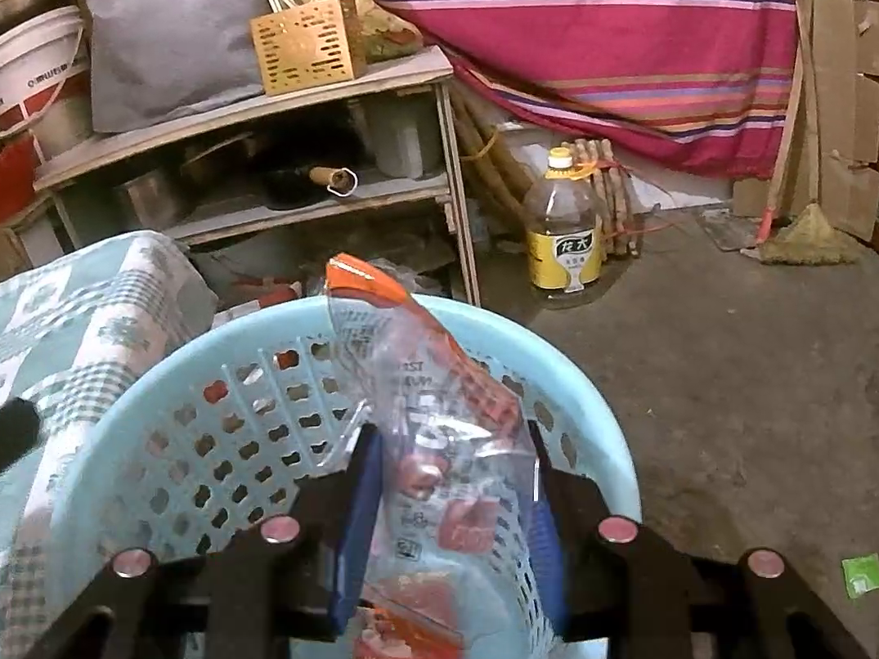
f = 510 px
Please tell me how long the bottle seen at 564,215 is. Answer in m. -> 0.331 meters
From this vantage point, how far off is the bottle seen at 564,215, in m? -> 0.994 meters
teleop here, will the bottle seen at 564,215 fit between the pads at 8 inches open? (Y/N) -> Y
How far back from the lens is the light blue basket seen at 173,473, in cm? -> 24.1 centimeters
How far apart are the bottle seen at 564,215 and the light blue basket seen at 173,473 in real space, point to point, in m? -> 0.893 meters
